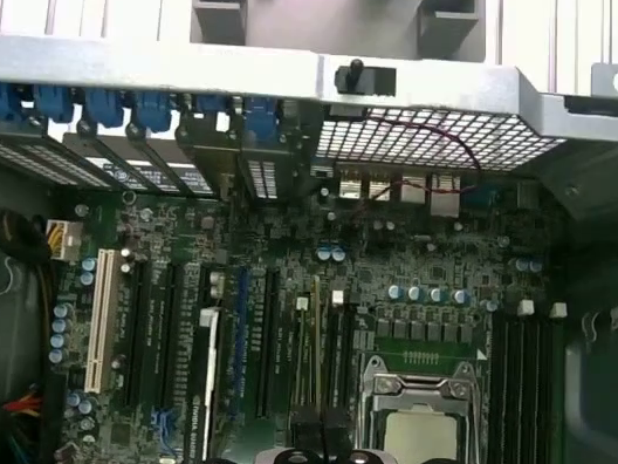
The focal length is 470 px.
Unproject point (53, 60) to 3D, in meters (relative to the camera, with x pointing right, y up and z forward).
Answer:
(-0.082, 0.055, 0.146)

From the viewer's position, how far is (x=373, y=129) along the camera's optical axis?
0.216 metres

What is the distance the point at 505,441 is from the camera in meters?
0.284

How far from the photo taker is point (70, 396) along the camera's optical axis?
0.880ft

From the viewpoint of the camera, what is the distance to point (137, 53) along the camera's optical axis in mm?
148

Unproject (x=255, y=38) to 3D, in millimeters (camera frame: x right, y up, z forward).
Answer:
(-37, 135, 325)

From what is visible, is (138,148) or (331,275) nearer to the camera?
(138,148)

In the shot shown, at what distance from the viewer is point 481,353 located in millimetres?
292

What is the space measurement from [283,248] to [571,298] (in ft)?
0.603

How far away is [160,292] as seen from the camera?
0.940ft

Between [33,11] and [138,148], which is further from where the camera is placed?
[33,11]

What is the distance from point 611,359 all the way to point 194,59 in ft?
0.857

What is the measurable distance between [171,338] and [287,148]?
15.5 cm

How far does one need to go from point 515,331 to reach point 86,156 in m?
0.266

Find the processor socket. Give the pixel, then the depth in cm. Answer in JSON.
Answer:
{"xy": [420, 431], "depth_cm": 27.7}

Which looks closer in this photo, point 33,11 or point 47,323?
point 47,323

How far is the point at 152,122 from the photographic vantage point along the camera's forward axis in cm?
18.0

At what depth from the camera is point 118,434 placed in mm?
274
